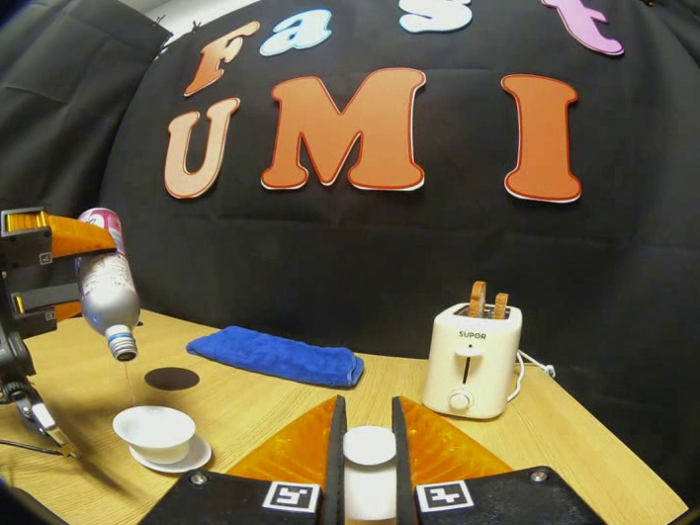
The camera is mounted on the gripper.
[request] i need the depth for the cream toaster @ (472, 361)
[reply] Close to 0.354 m.
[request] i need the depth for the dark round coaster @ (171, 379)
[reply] Close to 0.437 m.
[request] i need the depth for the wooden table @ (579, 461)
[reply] Close to 0.208 m.
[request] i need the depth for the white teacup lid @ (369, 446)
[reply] Close to 0.104 m.
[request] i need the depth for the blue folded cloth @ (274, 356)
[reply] Close to 0.573 m.
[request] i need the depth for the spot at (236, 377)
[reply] Close to 0.497 m.
